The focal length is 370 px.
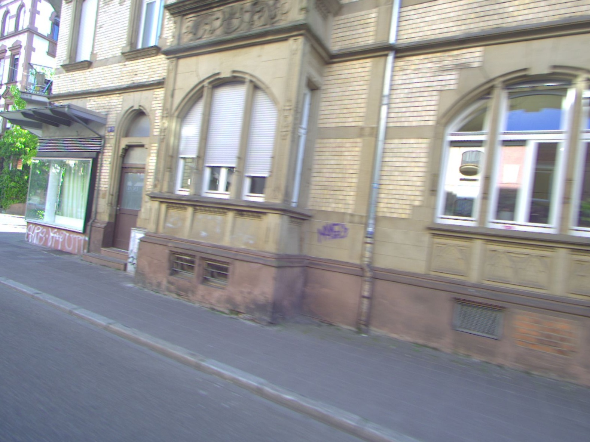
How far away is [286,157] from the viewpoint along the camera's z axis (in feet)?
19.5

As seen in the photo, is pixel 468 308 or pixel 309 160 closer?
pixel 468 308

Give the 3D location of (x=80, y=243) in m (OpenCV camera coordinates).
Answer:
(-6.01, 0.61, 10.16)

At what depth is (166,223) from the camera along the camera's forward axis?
723 centimetres

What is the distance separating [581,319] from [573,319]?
77 millimetres

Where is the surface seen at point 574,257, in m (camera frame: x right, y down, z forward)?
(3.67, 0.47, 4.97)

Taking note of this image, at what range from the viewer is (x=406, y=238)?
6.01 metres

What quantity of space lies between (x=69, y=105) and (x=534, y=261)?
34.3ft

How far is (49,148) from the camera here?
448 inches

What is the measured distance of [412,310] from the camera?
5744mm

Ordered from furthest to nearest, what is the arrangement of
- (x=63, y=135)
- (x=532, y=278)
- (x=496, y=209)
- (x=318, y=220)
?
(x=63, y=135) → (x=318, y=220) → (x=496, y=209) → (x=532, y=278)

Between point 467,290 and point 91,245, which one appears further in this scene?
point 91,245

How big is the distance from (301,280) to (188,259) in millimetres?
2180

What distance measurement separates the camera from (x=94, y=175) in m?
10.2

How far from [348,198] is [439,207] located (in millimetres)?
1471

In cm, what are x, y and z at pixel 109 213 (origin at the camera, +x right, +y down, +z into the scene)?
(-502, -21, 987)

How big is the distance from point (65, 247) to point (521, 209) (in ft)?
36.7

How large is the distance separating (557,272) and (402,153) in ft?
8.86

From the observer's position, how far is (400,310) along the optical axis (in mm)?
5841

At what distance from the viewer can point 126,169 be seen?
32.8 feet

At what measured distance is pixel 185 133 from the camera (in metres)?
7.39

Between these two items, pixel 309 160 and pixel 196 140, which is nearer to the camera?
pixel 309 160

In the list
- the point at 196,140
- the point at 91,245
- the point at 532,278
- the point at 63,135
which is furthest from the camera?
the point at 63,135
